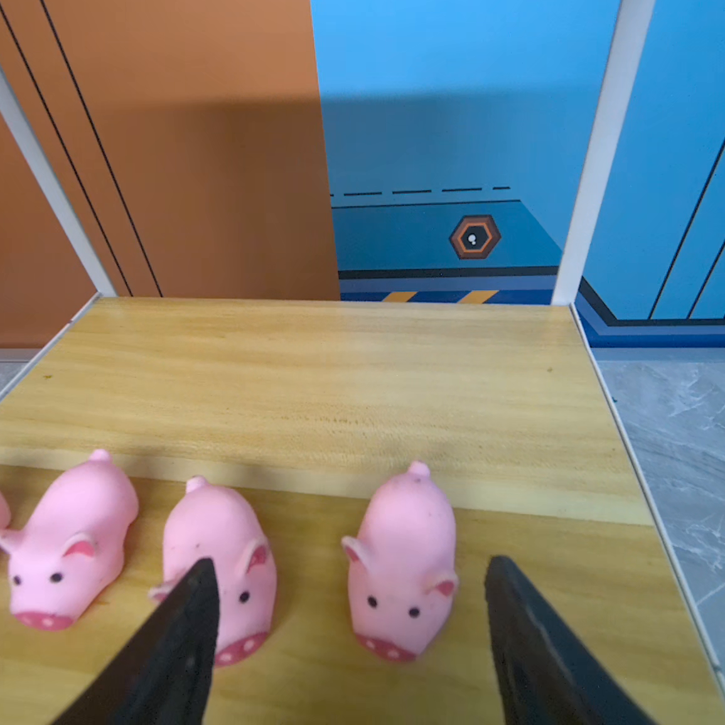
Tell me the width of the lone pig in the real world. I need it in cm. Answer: 3.1
